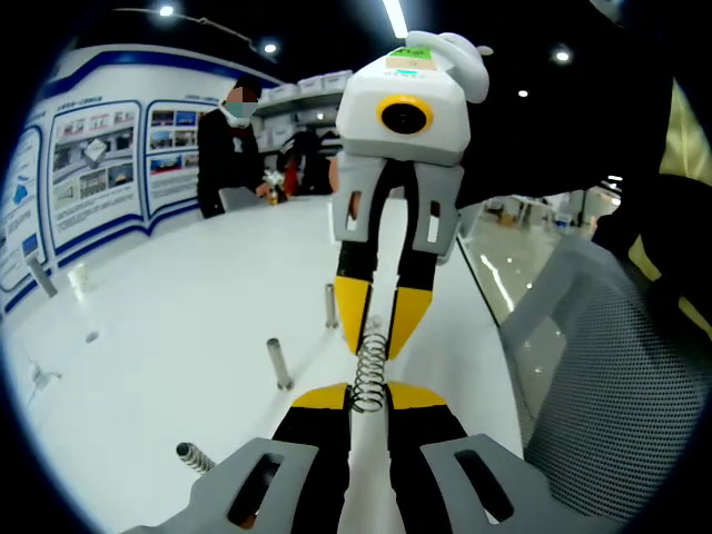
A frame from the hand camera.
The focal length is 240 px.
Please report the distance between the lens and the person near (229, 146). I'd estimate 45.3 inches.
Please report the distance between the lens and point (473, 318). I'd estimate 12.0 inches.
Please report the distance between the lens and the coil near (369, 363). I'd estimate 5.1 inches.
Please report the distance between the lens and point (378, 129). I'd estimate 4.3 inches.
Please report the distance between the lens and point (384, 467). I'd estimate 5.1 inches.
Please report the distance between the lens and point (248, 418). I'd estimate 6.3 inches.
